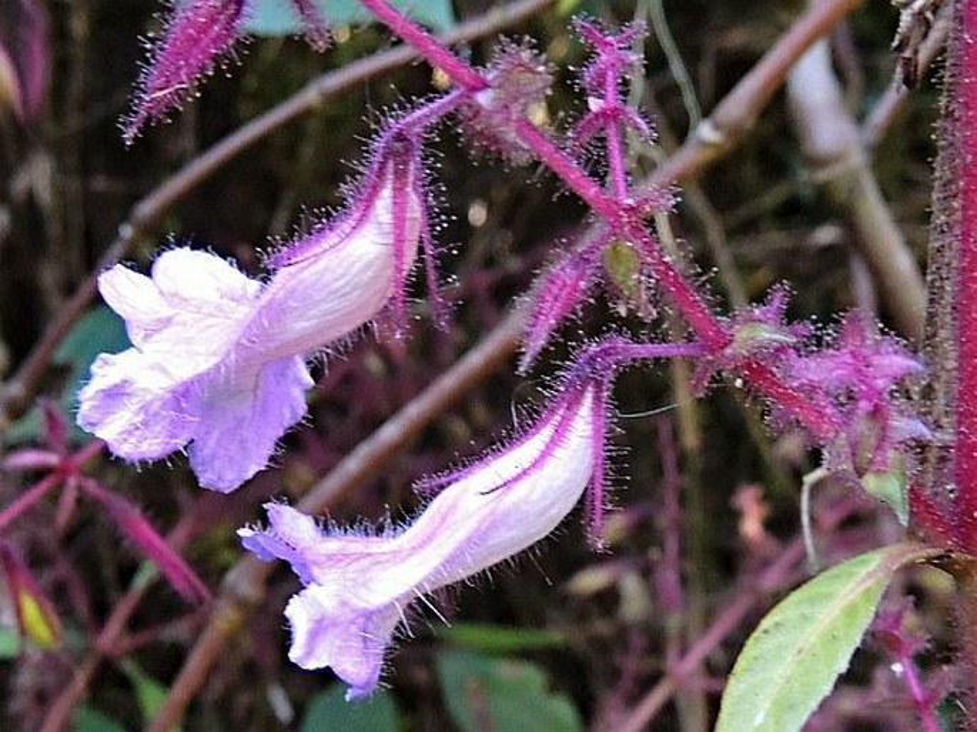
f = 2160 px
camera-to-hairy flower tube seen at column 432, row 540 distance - 14.8 cm.
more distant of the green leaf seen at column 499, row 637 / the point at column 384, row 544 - The green leaf seen at column 499, row 637.
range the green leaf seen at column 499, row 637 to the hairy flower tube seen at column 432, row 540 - 12.5 cm.
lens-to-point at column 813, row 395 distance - 14.6 cm.
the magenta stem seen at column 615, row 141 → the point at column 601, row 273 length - 0.9 cm.
